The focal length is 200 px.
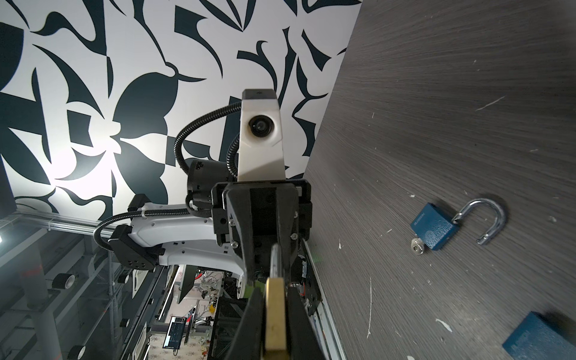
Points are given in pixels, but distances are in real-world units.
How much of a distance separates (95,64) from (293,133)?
594 mm

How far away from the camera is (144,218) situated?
0.353m

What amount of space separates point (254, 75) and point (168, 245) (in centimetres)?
49.8

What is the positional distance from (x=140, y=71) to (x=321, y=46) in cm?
52.9

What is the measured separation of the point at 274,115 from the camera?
6.24 inches

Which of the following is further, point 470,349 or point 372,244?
point 372,244

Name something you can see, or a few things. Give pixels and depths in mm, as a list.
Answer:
- brass padlock (274, 311): 75 mm

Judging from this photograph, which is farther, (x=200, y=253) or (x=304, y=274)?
(x=304, y=274)

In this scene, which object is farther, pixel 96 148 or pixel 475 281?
pixel 96 148

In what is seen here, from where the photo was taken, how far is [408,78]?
1.027 feet

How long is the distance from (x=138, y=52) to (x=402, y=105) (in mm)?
662

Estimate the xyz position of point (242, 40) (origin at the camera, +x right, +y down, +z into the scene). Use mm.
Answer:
(-92, -380, 576)

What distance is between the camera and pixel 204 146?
26.87 inches

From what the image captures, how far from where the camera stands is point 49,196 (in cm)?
69.5

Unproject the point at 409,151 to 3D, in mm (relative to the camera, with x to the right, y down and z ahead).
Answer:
(191, -41, 287)

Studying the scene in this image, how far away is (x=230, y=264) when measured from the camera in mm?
436

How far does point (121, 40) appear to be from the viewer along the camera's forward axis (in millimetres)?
541

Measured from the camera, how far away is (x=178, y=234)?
1.148 feet
